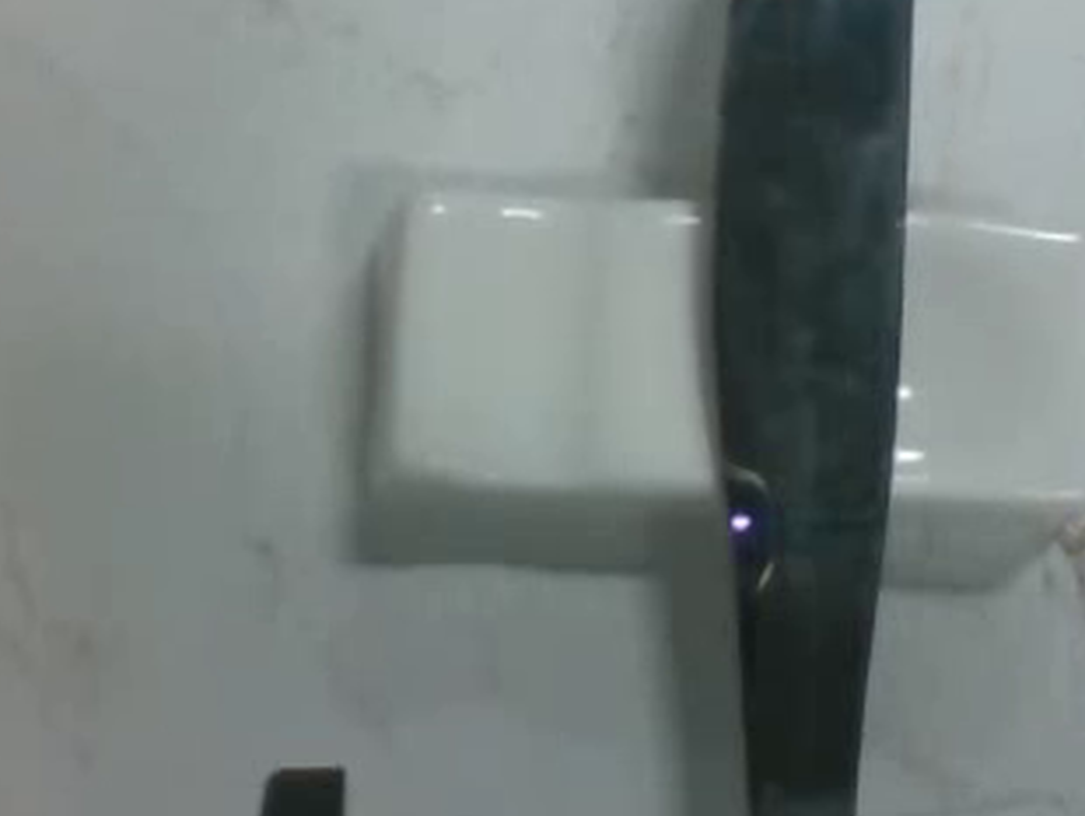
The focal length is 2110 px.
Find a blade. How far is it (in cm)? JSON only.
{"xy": [810, 232], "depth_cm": 20.7}
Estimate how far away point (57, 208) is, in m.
0.223
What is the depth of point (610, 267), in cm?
21.0
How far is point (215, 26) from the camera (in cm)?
22.7
